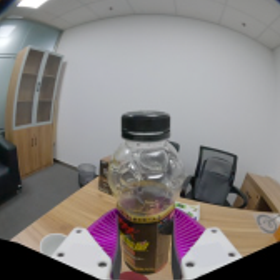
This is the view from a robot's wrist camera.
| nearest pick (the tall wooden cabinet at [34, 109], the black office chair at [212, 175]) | the black office chair |
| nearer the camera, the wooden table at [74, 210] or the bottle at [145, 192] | the bottle |
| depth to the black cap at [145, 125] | 9.2 cm |
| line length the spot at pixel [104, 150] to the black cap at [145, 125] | 196.0 cm |
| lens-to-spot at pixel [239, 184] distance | 149.0 cm |
